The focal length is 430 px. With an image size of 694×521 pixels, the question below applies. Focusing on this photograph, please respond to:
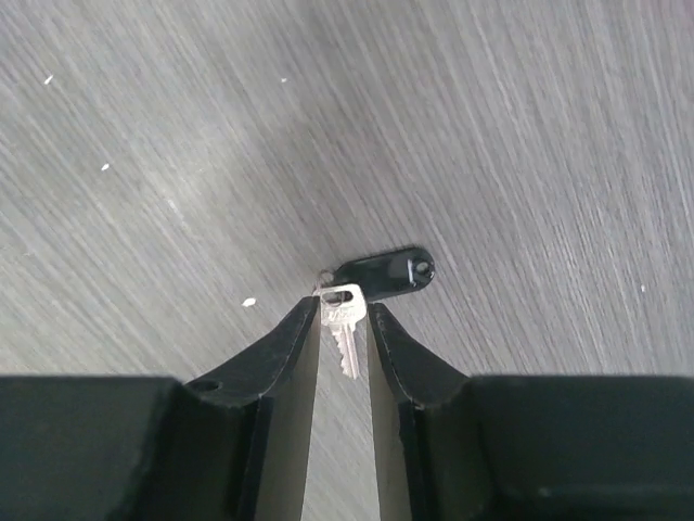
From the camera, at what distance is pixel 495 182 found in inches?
7.60

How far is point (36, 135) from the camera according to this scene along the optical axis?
159mm

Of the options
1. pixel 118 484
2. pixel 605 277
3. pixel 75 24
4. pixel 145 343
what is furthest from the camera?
pixel 605 277

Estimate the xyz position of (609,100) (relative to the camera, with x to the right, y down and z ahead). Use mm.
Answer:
(117, -71, 188)

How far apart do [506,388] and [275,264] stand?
163 millimetres

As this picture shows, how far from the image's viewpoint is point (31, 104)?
0.510 feet

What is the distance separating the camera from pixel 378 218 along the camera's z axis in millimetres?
191

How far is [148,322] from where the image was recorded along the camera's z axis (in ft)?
0.62

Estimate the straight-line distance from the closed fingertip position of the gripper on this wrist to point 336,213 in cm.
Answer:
5.4

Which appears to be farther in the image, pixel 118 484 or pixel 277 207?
pixel 277 207

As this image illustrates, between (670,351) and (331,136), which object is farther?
(670,351)

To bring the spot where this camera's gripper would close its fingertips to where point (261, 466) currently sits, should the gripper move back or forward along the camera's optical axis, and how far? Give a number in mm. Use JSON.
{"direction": "back", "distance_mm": 90}

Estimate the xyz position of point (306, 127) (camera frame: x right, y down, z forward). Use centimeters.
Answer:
(-1.7, -5.4, 17.3)

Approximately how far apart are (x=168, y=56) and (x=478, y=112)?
12.6 centimetres

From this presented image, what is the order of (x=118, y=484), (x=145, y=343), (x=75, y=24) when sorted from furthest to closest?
(x=145, y=343) → (x=75, y=24) → (x=118, y=484)

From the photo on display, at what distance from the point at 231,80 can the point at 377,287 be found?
0.11 meters

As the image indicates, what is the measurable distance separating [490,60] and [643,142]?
0.09 metres

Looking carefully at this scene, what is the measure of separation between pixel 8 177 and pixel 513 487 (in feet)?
0.66

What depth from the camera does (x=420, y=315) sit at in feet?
0.69

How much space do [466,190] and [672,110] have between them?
103 millimetres

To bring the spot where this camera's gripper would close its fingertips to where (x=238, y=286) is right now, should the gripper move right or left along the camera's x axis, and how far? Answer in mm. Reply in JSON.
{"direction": "left", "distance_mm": 47}

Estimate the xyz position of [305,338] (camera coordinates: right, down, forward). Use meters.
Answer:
(-0.011, 0.020, 0.107)

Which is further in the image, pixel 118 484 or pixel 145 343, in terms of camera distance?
pixel 145 343

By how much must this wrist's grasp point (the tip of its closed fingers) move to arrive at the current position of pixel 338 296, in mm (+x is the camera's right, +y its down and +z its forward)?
(-2, -2, 41)

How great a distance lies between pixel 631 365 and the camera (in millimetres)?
242

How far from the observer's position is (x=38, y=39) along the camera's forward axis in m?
0.15

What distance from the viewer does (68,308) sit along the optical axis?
0.599 feet
